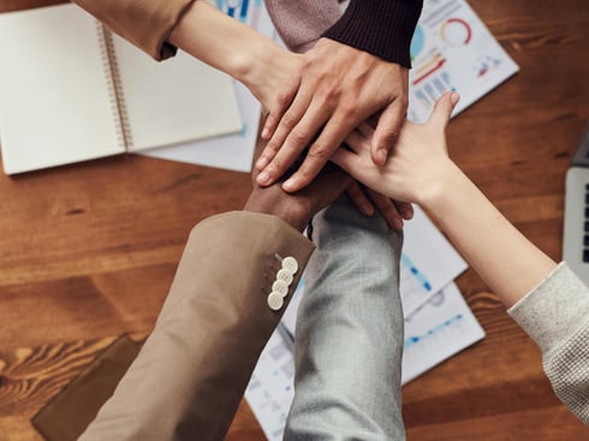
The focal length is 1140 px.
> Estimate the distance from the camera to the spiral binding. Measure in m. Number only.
1.46
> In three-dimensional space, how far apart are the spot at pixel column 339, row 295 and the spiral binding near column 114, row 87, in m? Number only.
0.42
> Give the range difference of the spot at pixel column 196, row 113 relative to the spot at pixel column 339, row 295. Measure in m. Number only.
0.21
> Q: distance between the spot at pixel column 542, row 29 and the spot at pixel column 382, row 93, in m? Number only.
0.29
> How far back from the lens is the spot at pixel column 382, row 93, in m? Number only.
1.34
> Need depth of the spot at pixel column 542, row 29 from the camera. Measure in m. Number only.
1.51
